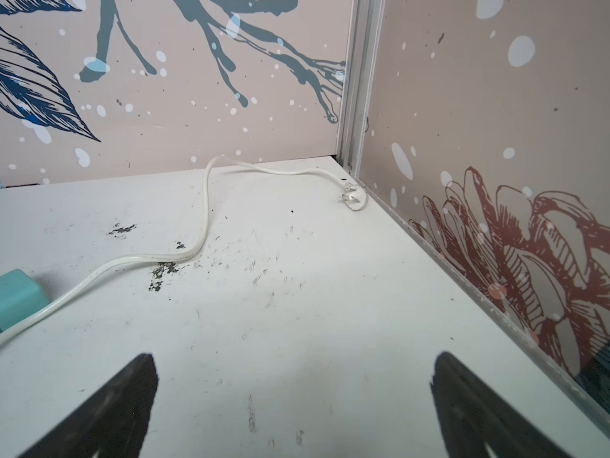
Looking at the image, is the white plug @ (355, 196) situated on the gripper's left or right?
right

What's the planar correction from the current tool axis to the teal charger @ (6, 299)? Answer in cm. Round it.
22 cm left, 7 cm down

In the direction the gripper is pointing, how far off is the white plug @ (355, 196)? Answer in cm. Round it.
30 cm

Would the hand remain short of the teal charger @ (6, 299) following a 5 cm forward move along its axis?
yes

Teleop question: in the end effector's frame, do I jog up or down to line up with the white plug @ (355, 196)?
down

